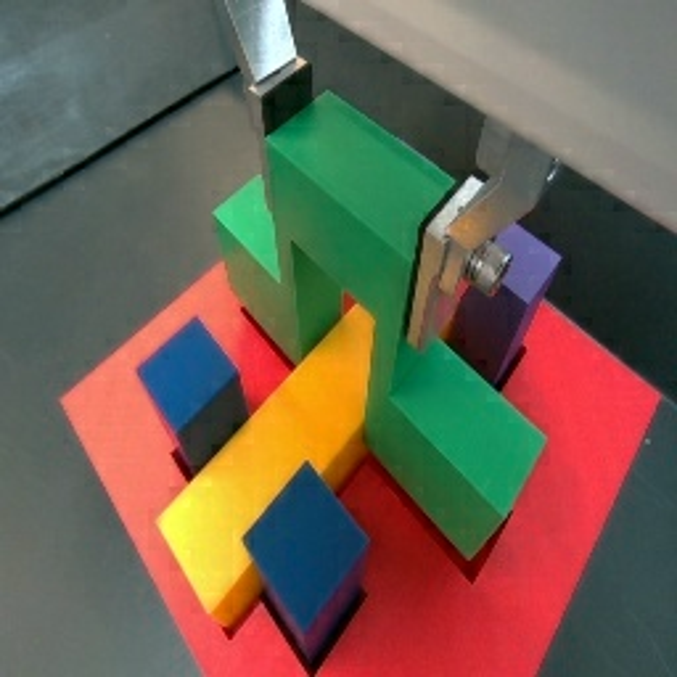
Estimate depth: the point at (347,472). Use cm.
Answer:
19.6 centimeters
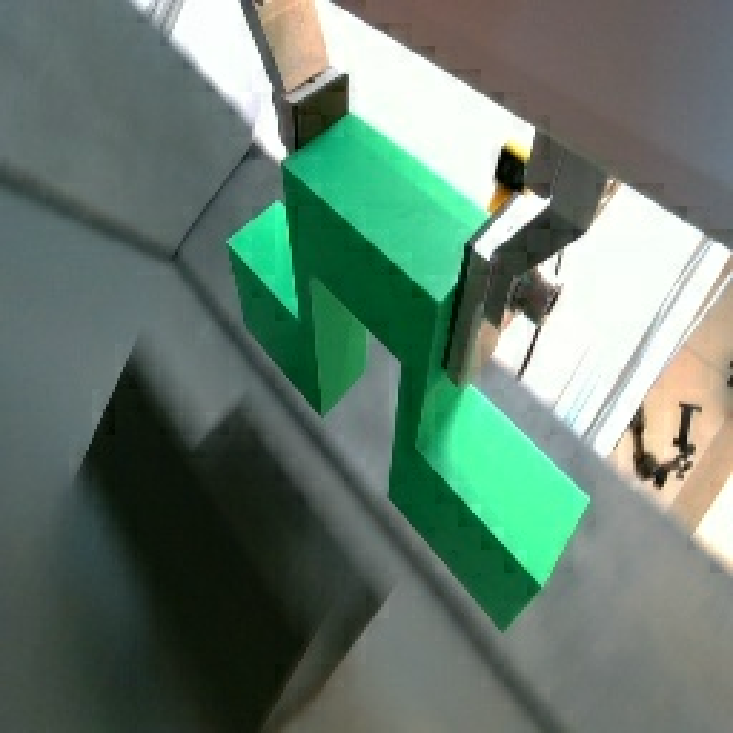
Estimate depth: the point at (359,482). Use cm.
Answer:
39.7 centimeters
